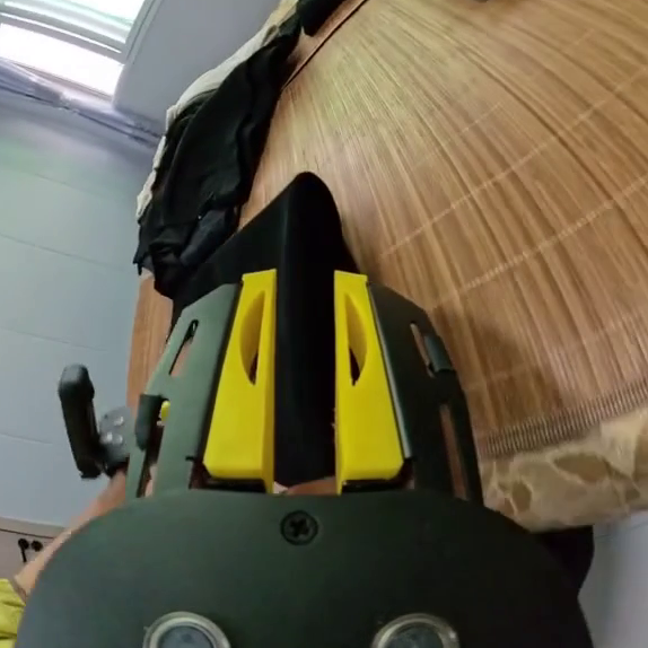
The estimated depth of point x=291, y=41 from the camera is 24.4 in.
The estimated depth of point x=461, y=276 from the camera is 9.8 in.
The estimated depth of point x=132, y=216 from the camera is 81.1 in.
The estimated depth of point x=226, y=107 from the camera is 25.5 in.
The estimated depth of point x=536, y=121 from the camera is 7.9 in.
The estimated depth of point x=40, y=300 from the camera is 57.0 in.
